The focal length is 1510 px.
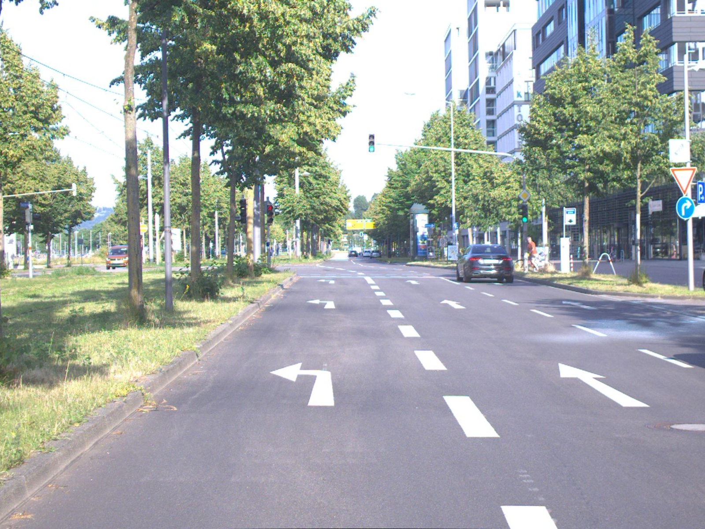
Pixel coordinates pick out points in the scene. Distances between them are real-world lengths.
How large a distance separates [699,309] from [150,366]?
20.2 m

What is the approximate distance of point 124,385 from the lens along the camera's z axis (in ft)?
44.5

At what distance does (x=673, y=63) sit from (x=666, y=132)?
208cm

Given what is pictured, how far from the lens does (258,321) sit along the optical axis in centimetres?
2791

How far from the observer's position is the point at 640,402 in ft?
47.2

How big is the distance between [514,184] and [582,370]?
5599 cm

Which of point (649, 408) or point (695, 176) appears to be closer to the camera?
point (649, 408)

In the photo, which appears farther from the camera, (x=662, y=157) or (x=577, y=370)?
(x=662, y=157)

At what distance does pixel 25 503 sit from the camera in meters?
8.35

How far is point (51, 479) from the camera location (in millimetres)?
9061

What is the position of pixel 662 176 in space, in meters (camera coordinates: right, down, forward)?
(9.14, -2.56, 44.52)

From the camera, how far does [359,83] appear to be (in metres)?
54.4

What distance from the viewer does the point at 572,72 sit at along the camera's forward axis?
174 feet

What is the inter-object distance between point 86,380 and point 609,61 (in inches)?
1618

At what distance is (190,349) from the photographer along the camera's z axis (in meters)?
18.3

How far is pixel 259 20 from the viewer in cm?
2290

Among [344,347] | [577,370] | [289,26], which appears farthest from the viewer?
[289,26]

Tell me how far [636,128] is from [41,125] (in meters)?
27.5

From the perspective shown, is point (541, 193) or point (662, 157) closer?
point (662, 157)

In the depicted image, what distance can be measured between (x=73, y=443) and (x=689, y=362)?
10.9 m

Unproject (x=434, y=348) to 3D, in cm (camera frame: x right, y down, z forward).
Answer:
(116, 118, 2140)

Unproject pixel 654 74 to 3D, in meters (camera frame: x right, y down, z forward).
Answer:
(8.90, -5.57, 44.50)

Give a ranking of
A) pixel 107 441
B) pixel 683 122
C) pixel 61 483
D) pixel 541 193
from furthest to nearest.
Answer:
1. pixel 541 193
2. pixel 683 122
3. pixel 107 441
4. pixel 61 483
